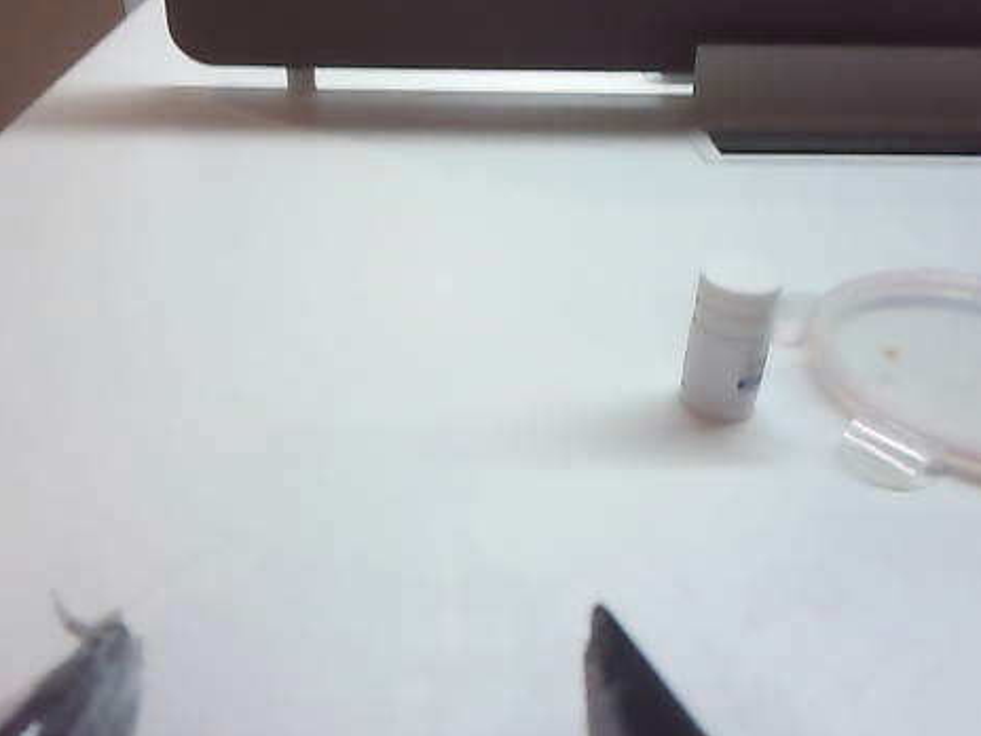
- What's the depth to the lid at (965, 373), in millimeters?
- about 449 mm
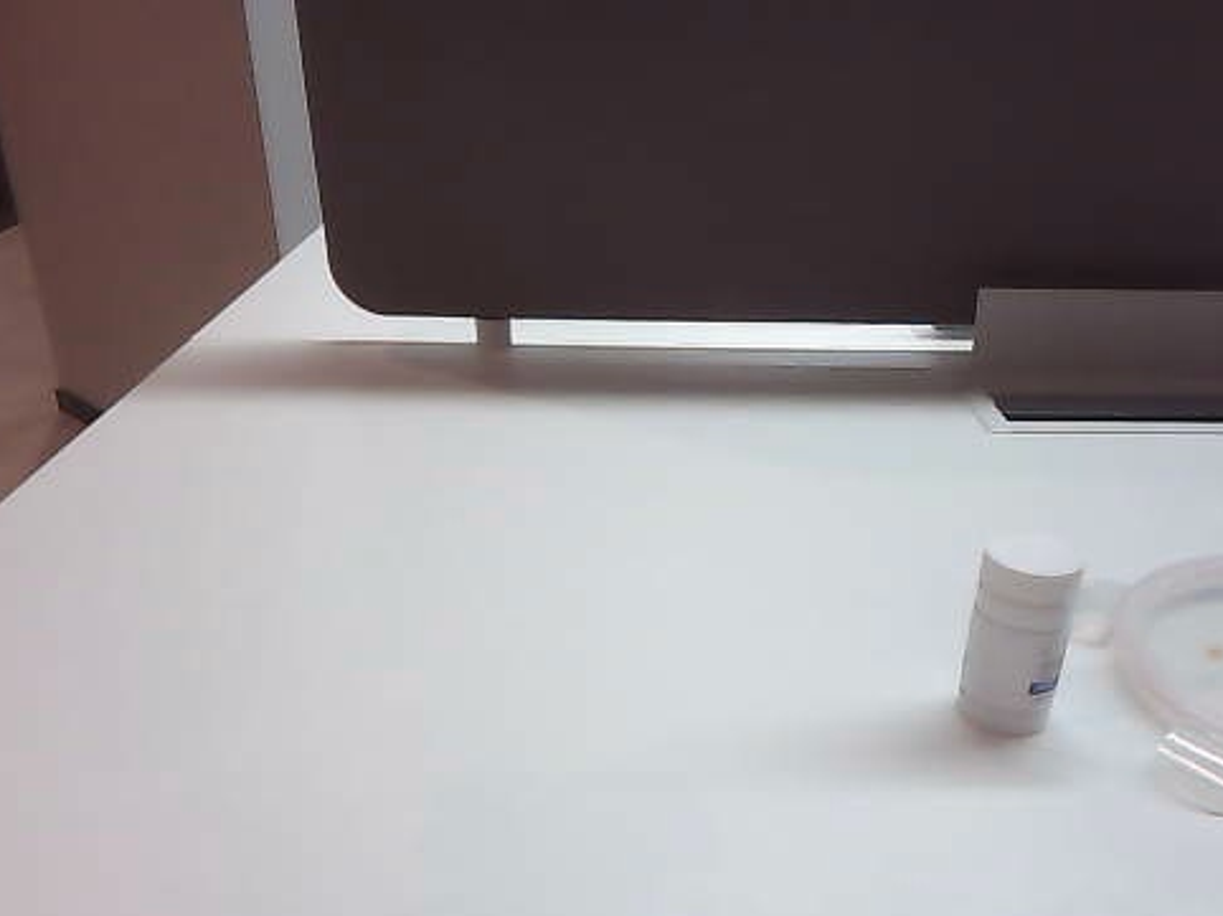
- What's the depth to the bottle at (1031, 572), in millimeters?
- about 372 mm
